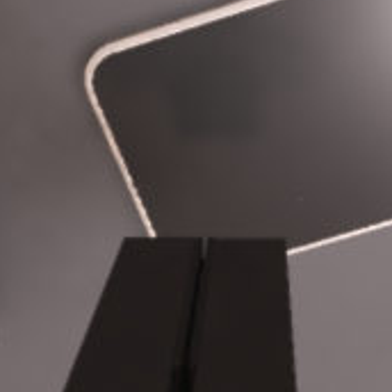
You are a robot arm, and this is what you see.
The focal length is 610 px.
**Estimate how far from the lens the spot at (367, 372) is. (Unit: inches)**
It's 8.1 inches away.

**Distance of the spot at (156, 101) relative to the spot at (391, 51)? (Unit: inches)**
Looks like 2.5 inches.

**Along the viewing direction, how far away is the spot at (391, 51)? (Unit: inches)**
6.0 inches or so.

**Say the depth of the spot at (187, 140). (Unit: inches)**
I'd say 6.5 inches.

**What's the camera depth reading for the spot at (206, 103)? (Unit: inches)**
I'd estimate 6.3 inches.

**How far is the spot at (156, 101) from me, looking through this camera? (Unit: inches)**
Its depth is about 6.3 inches.

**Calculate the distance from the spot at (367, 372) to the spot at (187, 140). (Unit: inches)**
Straight line: 4.1 inches.

